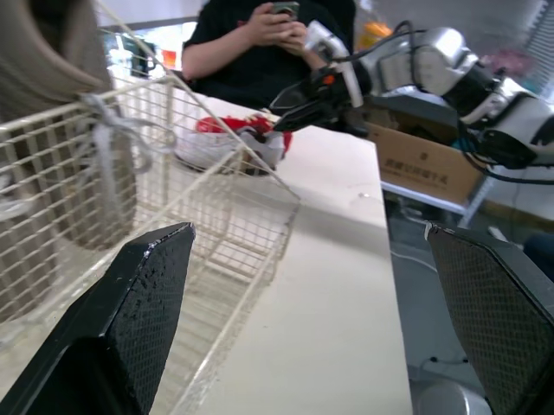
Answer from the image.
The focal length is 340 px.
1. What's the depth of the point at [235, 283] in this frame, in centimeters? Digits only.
34.0
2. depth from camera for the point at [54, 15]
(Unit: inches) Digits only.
6.7
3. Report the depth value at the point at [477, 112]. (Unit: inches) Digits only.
15.7
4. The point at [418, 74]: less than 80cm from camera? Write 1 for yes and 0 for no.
1
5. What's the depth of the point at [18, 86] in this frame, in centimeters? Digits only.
17.0
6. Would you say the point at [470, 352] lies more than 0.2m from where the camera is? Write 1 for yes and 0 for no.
0
